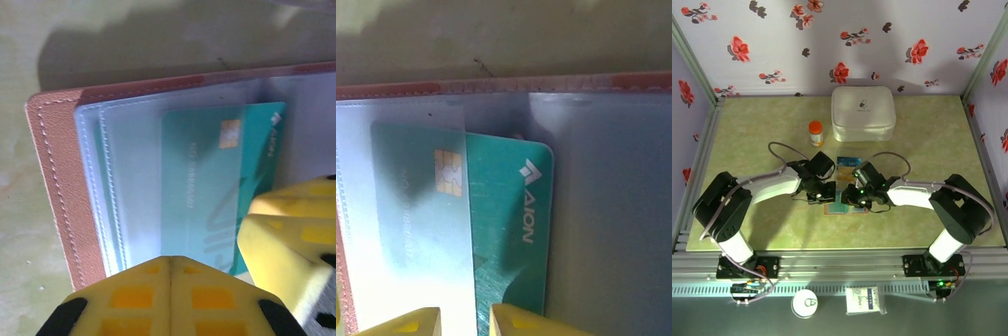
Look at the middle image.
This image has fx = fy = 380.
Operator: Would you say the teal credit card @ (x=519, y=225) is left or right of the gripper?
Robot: Right
